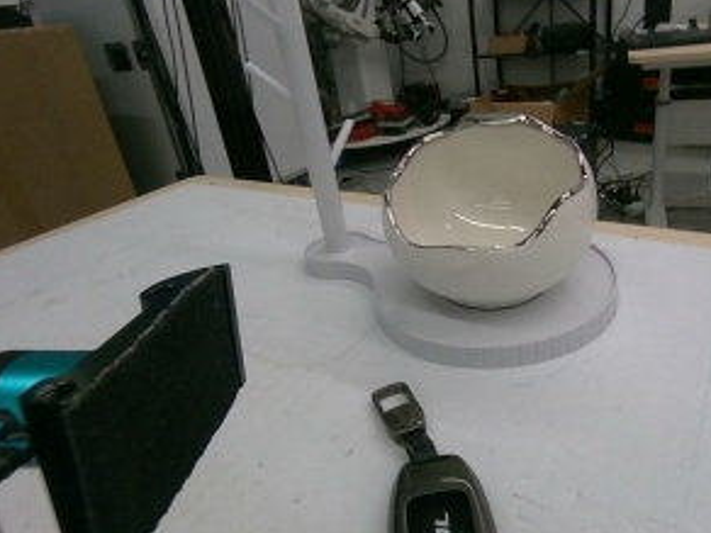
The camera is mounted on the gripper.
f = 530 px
more remote of the dark key fob seen at (441, 524) and the white eggshell-shaped bowl seen at (488, 195): The white eggshell-shaped bowl.
width of the white eggshell-shaped bowl seen at (488, 195) in scene: 125 mm.
